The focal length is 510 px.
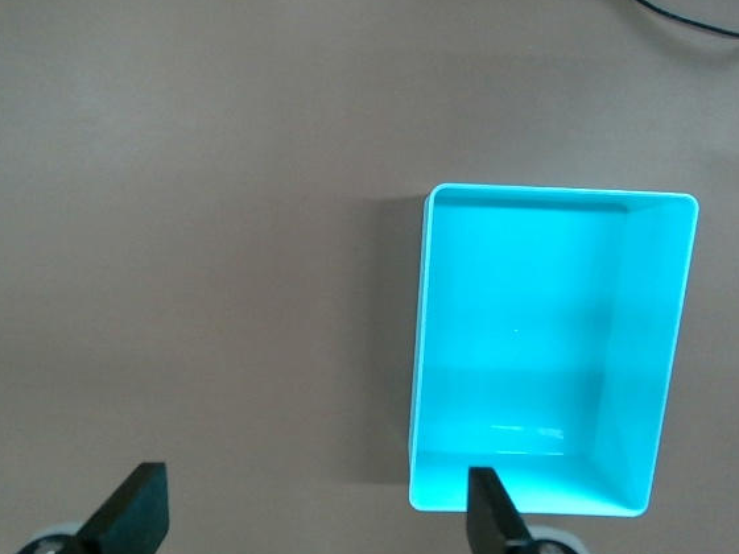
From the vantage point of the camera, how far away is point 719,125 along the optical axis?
549 millimetres

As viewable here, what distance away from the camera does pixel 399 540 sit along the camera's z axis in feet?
2.029

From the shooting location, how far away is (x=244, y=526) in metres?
0.609

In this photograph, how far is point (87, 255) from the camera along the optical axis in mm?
548

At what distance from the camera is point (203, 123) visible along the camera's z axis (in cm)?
53.1

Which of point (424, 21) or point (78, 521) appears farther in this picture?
point (78, 521)

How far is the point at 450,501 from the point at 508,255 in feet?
0.875

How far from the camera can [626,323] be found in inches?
22.08

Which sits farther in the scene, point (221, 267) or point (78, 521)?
point (78, 521)

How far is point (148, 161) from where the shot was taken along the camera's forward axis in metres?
0.535

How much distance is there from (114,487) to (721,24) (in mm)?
841

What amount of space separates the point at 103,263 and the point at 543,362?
504 millimetres

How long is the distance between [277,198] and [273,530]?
0.401 meters

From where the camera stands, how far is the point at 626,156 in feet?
1.809

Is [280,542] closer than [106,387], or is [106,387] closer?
[106,387]

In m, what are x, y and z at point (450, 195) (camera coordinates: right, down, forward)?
(0.085, -0.085, 0.543)

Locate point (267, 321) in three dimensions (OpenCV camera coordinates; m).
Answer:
(-0.114, 0.050, 0.568)

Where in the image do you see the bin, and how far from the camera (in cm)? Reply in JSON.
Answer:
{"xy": [537, 329], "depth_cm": 58.0}
